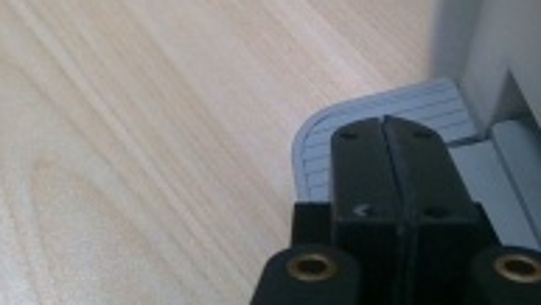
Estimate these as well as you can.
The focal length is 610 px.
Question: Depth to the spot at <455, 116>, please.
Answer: Its depth is about 10.4 centimeters.

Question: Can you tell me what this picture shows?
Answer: A black gripper is held over a ribbed grey piece with a rounded corner, next to a pale wood-grain surface.

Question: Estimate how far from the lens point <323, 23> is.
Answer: Close to 15.9 centimeters.

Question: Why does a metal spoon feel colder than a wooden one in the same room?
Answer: Metal conducts heat away from your hand faster than wood does.

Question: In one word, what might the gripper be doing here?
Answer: Reaching

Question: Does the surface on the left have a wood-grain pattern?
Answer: Yes, it does.

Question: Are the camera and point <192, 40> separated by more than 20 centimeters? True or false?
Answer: false

